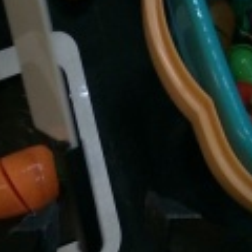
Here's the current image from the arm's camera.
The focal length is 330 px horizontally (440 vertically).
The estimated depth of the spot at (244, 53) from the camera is 303 millimetres.
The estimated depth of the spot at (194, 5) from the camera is 212 millimetres.
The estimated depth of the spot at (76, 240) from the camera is 266 millimetres.
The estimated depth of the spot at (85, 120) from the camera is 291 millimetres.
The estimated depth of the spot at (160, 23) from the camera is 212 millimetres.
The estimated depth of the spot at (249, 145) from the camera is 195 millimetres.
